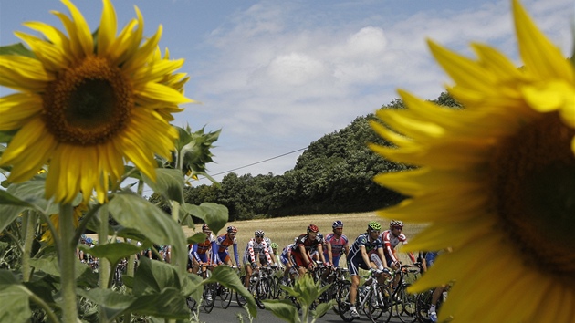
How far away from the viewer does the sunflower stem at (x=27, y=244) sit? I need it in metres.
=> 1.88 m.
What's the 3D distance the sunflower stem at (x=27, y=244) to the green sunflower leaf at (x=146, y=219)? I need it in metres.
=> 0.44 m.
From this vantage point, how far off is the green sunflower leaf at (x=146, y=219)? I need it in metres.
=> 1.53 m.
